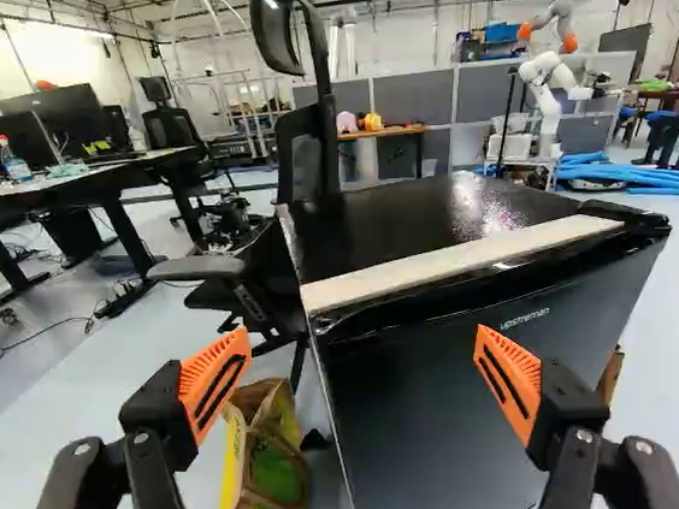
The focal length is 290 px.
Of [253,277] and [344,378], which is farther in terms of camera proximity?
[253,277]

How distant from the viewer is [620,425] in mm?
800

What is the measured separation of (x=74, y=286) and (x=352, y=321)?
278.9 cm

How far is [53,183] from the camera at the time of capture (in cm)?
123.2

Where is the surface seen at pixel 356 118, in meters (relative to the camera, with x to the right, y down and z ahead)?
(0.188, -1.370, 2.991)

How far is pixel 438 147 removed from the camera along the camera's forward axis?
3117 millimetres

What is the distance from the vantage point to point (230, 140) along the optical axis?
577.6cm

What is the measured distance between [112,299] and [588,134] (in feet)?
15.02

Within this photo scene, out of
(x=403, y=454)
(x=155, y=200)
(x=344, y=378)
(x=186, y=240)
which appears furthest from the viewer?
(x=155, y=200)

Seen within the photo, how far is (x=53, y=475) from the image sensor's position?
9.2 centimetres

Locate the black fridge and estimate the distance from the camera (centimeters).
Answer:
(432,430), 35.1 centimeters

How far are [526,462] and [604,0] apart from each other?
880.4 cm

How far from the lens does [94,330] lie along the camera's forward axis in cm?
167.9

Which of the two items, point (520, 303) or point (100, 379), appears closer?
point (520, 303)

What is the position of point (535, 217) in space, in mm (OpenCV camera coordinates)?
(278, -53, 391)

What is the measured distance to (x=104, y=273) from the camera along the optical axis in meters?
2.35

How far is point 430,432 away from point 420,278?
0.718ft

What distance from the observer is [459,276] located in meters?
0.29
